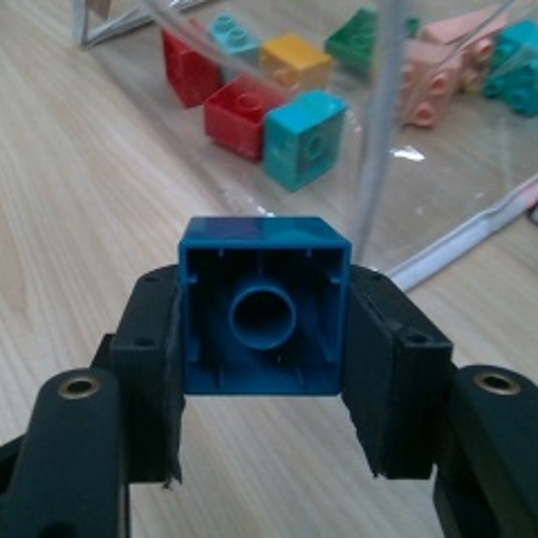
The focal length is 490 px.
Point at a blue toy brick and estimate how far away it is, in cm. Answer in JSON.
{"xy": [303, 124], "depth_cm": 20.1}
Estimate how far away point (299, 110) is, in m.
0.206
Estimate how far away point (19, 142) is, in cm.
25.0
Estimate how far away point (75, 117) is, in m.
0.261
